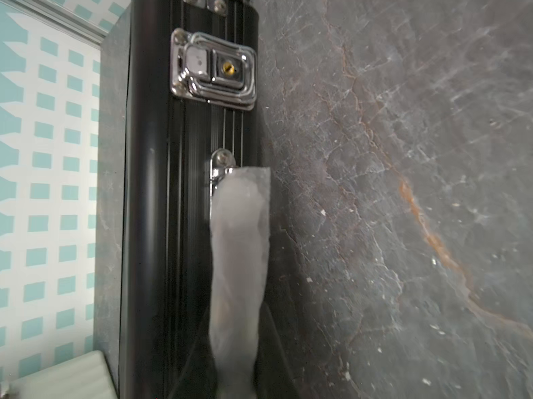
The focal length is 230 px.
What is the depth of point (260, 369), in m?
0.062
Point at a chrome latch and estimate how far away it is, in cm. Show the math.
Location: (212, 65)
Endpoints: (170, 60), (255, 78)
Size in the image = √((255 - 170)² + (78 - 60)²) = 87 px
True size ≈ 4.2 cm
Depth = focal length · true size / size in the image = 230 · 4.2 / 87 = 11.1 cm
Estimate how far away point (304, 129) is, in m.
0.201
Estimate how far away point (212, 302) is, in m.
0.069
